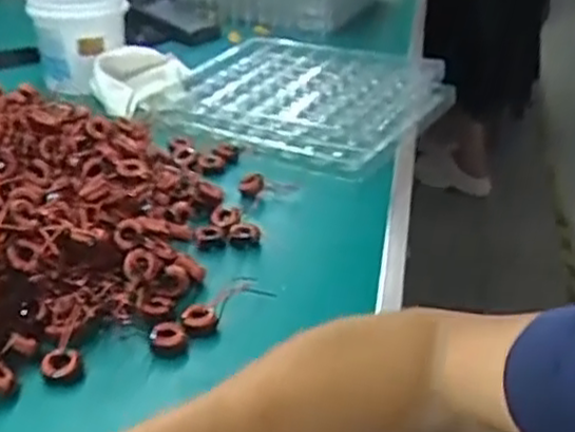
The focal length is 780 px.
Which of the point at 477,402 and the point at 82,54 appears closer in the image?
the point at 477,402

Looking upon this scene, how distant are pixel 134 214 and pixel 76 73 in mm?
407

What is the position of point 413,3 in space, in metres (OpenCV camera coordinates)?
(0.290, -0.490, 1.813)

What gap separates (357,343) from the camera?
0.40 meters

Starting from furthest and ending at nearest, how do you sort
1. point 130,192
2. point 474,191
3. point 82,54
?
point 474,191 → point 82,54 → point 130,192

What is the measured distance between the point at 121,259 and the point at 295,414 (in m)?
0.28

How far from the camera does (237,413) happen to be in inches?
13.84

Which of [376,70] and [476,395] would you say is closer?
[476,395]

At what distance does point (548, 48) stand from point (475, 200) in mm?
554

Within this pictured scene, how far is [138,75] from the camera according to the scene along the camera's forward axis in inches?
40.83

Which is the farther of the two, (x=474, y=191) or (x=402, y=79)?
(x=474, y=191)

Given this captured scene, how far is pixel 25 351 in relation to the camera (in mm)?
537

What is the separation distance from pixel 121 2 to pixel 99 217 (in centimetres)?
46.6

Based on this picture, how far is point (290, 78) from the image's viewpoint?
3.364ft

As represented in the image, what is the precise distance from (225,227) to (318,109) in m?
0.27

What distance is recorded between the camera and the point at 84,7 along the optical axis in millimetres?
1005

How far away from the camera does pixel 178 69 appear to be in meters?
1.03

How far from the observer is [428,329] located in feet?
1.34

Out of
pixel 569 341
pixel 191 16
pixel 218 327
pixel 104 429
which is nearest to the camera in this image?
pixel 569 341

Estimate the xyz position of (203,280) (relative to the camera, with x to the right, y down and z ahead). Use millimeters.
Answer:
(-70, 53, 643)

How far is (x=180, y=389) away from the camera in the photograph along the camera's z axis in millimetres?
531

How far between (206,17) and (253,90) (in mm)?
339

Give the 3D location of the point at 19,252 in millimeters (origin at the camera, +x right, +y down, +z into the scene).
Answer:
(-191, 26, 553)
